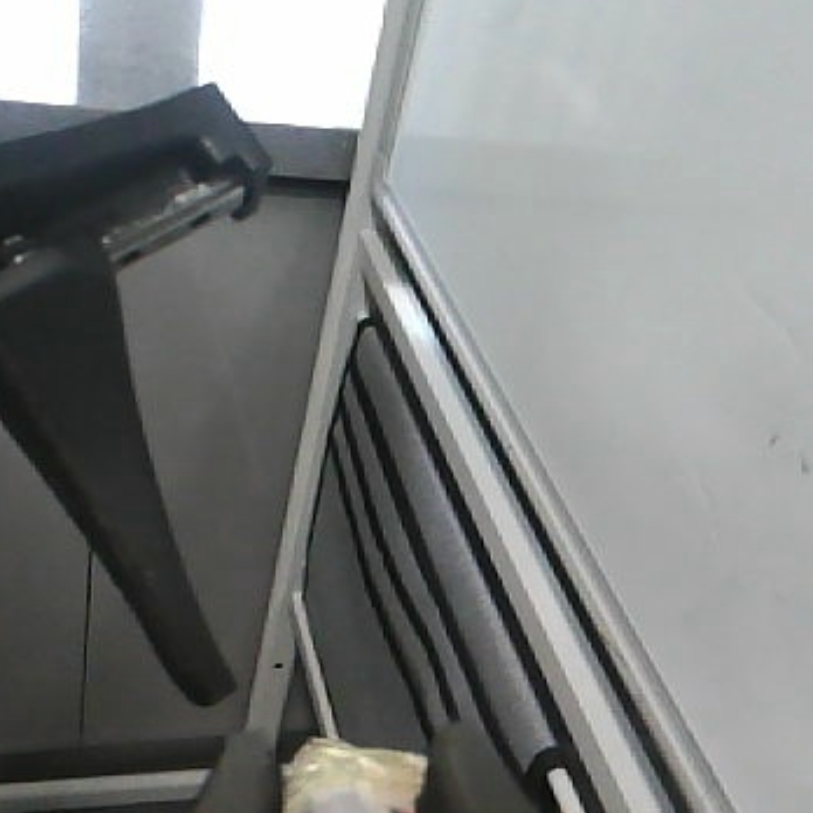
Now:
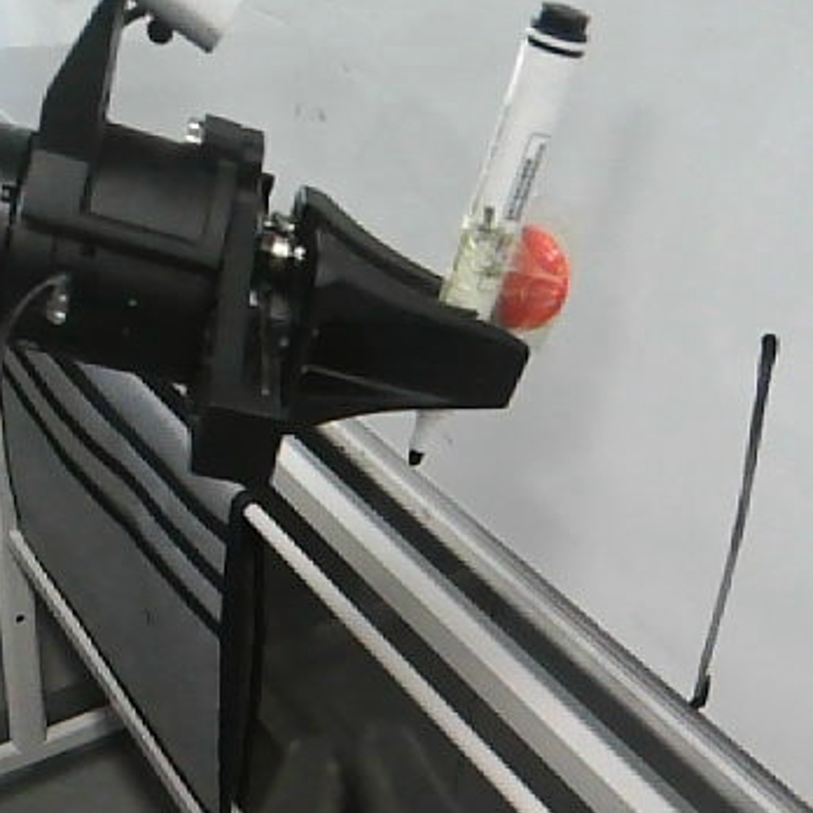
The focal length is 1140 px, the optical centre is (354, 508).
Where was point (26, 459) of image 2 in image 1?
[328, 545]
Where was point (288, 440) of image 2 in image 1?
[627, 742]
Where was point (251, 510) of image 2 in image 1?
[556, 774]
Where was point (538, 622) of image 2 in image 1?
out of view
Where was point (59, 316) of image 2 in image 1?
moved
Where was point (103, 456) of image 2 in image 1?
[409, 604]
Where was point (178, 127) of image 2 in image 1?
[609, 356]
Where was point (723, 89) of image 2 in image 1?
out of view
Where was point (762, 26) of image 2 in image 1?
out of view
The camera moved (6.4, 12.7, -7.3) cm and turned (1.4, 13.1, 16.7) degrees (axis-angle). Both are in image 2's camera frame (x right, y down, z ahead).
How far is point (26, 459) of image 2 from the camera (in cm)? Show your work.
In image 1: (328, 545)
Lens distortion: small
With the camera's turn undone = (328, 545) rotated by (-1.4, -13.1, -16.7) degrees = (81, 619)
Disparity in y = 619 − 459 = 160 px
Pixels from centre = 619 − 508 = 111 px
Depth = (focal length × move down − pixels from centre × move ahead) ÷ disparity = (1140 × 12.7 − 111 × (-7.3)) ÷ 160 = (14478 − (-810.3)) ÷ 160 = 15288.3 ÷ 160 = 95.6 cm
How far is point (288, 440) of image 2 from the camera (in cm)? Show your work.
In image 1: (627, 742)
Lens distortion: small
With the camera's turn undone = (627, 742) rotated by (-1.4, -13.1, -16.7) degrees = (423, 714)
Disparity in y = 714 − 440 = 274 px
Pixels from centre = 714 − 508 = 206 px
Depth = (focal length × move down − pixels from centre × move ahead) ÷ disparity = (1140 × 12.7 − 206 × (-7.3)) ÷ 274 = (14478 − (-1503.8)) ÷ 274 = 15981.8 ÷ 274 = 58.3 cm
